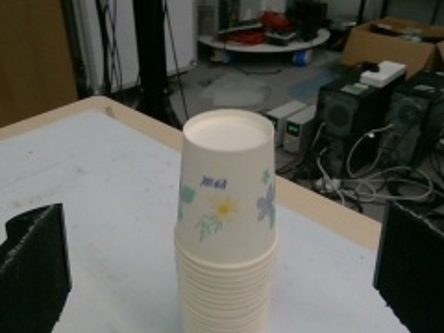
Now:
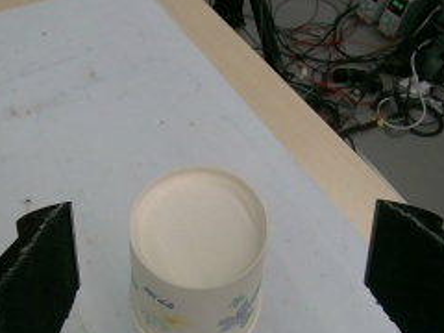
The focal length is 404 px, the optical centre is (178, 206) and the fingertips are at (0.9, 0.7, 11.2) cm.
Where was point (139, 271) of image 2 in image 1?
[193, 155]
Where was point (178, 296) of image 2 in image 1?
[227, 166]
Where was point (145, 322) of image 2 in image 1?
[199, 239]
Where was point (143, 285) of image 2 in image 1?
[200, 177]
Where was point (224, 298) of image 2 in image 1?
[258, 168]
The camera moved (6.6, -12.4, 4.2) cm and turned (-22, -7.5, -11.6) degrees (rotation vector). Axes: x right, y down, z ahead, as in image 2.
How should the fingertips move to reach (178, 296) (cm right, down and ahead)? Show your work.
Match in image 1: (227, 166)
Lens distortion: small
With the camera's turn undone = (227, 166) rotated by (22, 7.5, 11.6) degrees = (317, 11)
Disparity in y = 11 - 296 = -285 px
Pixels from centre = 11 - 206 = -195 px
Depth = (focal length · move down - pixels from centre · move ahead) / disparity = (404 · (-12.4) - (-195) · 4.2) / (-285) = (-5009.6 - (-819)) / (-285) = -4190.6 / (-285) = 14.7 cm
Right of the camera = (x - centre x) · depth / focal length = (178 - 178) · 14.7 / 404 = 0.0 cm
Down from the camera = (y - centre y) · depth / focal length = (296 - 206) · 14.7 / 404 = 3.3 cm
From the fingertips = (right, down, depth) - fingertips = (0.0, 3.3, 14.7) - (0.9, 0.7, 11.2) = (-0.9, 2.6, 3.5) cm
Is that point where the fingertips would close? no
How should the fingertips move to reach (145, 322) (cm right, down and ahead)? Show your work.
Match in image 1: (199, 239)
Lens distortion: small
With the camera's turn undone = (199, 239) rotated by (22, 7.5, 11.6) degrees = (264, 90)
Disparity in y = 90 - 322 = -232 px
Pixels from centre = 90 - 206 = -116 px
Depth = (focal length · move down - pixels from centre · move ahead) / disparity = (404 · (-12.4) - (-116) · 4.2) / (-232) = (-5009.6 - (-487.2)) / (-232) = -4522.4 / (-232) = 19.5 cm
Right of the camera = (x - centre x) · depth / focal length = (145 - 178) · 19.5 / 404 = -1.6 cm
Down from the camera = (y - centre y) · depth / focal length = (322 - 206) · 19.5 / 404 = 5.6 cm
From the fingertips = (right, down, depth) - fingertips = (-1.6, 5.6, 19.5) - (0.9, 0.7, 11.2) = (-2.5, 4.9, 8.3) cm
Is that point where the fingertips would close? no
